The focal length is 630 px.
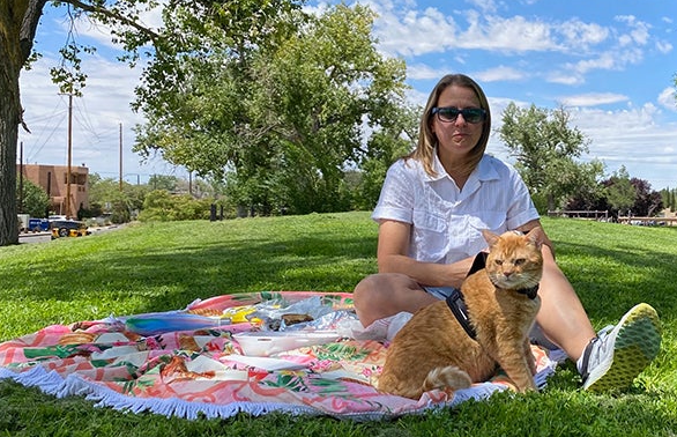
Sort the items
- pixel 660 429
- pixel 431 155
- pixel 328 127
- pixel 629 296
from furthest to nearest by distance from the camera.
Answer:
pixel 328 127, pixel 629 296, pixel 431 155, pixel 660 429

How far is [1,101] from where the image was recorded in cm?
1339

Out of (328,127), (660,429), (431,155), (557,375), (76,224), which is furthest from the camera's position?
(76,224)

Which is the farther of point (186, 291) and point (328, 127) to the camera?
point (328, 127)

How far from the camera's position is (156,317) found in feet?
14.3

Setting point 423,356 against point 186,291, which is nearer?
point 423,356

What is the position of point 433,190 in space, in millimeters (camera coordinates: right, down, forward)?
(555, -165, 3659)

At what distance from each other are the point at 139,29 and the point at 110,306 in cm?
1229

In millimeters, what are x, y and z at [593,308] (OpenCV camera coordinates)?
(2078, 730, 5046)

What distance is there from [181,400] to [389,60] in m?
35.5

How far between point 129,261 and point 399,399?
6.95 metres

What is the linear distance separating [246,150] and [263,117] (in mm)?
1884

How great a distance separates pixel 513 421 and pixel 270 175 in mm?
27014

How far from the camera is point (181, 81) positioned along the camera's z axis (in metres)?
17.4

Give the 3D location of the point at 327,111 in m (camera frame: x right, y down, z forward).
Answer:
(-0.56, -5.55, 33.08)

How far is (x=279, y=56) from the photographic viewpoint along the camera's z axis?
31.4 meters

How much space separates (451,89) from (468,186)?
1.84 ft

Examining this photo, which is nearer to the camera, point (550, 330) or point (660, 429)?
point (660, 429)

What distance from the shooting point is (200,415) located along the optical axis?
8.28ft

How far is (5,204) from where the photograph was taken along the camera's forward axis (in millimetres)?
13740

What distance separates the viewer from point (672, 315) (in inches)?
189

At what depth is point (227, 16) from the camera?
1304 centimetres

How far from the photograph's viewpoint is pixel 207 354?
3.52 meters
